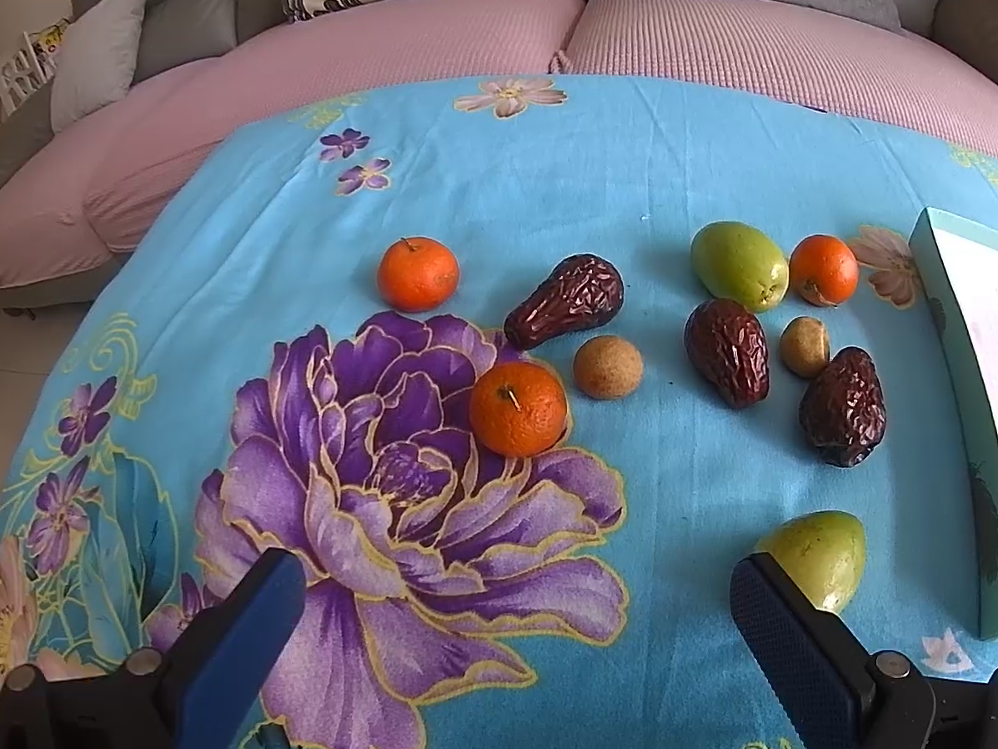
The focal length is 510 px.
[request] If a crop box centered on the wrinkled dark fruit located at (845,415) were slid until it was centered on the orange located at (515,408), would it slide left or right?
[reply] Left
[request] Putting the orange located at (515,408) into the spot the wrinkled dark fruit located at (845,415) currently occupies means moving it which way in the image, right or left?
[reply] Right
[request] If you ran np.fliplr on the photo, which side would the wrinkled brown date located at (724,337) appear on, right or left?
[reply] Left
